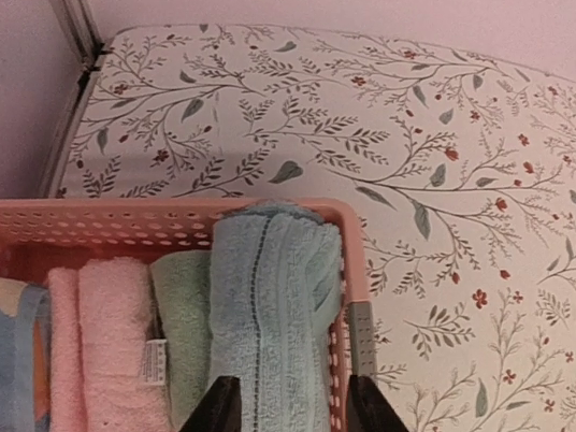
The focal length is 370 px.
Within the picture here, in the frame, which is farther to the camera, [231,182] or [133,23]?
[133,23]

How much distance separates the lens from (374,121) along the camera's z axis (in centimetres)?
35.6

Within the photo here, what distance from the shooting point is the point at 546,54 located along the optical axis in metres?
0.400

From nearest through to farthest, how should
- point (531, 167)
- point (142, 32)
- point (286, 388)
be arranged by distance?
point (286, 388) < point (531, 167) < point (142, 32)

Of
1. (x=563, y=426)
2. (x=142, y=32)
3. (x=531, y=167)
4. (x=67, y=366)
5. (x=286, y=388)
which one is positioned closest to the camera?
(x=286, y=388)

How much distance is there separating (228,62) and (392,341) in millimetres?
323

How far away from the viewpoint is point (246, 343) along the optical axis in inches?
7.30

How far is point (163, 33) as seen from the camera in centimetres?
38.9

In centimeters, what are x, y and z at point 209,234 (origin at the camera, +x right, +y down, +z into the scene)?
(-5.6, 1.4, 25.7)

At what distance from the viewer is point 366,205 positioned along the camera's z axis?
1.046 feet

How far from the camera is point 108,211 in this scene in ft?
0.726

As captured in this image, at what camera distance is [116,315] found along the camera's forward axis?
21.5 centimetres

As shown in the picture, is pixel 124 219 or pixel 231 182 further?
pixel 231 182

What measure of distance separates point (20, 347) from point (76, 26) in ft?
1.212

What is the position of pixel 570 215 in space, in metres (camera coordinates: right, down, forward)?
(0.323, 0.002, 0.334)

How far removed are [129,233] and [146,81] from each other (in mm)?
194

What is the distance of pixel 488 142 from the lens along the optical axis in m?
0.361

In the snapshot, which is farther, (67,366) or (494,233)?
(494,233)

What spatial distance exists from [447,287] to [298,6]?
1.122ft

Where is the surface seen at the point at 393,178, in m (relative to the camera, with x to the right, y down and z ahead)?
(0.099, -0.034, 0.332)

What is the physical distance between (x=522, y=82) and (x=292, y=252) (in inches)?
17.16

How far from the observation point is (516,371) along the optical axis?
0.875 ft

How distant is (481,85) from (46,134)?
531 millimetres
